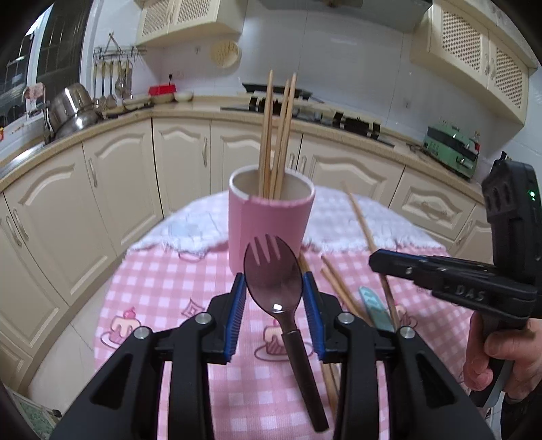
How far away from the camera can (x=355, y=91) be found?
98.7cm

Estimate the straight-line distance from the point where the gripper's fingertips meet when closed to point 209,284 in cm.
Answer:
11.7

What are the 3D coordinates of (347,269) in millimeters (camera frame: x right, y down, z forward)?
(100, 57, 265)

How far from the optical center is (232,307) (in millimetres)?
87

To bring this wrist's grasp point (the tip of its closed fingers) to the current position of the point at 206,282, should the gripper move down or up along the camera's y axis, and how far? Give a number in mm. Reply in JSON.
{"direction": "down", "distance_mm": 28}

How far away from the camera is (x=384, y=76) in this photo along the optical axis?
86.4cm

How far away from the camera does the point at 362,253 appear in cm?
29.3

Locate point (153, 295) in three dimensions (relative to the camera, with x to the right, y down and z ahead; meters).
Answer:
(-0.130, 0.075, 0.192)

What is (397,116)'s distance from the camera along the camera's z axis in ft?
3.201

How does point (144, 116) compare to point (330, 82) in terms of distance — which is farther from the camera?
point (330, 82)

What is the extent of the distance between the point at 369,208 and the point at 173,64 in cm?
181.1

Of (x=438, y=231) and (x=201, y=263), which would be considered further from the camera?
(x=438, y=231)

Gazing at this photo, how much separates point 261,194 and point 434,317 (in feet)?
0.924

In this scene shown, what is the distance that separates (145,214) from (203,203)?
1013 millimetres

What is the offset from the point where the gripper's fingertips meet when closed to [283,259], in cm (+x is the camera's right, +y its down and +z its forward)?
(0.6, -1.4, 0.1)

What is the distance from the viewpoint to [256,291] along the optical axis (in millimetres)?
122

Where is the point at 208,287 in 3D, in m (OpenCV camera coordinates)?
(-0.072, 0.067, 0.216)

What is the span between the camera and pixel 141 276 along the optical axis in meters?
0.208

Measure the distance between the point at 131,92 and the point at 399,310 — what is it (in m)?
1.896

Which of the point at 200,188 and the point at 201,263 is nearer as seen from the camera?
the point at 201,263

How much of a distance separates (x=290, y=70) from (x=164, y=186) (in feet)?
3.485

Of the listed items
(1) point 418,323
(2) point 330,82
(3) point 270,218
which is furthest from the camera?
(2) point 330,82

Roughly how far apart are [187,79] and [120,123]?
0.862m

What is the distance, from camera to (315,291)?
0.099 m

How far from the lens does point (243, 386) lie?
0.136 meters

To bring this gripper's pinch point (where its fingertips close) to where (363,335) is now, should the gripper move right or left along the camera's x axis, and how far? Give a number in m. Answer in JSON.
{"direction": "right", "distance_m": 0.034}

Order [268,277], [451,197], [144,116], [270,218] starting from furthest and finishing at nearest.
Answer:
[144,116] > [451,197] > [270,218] > [268,277]
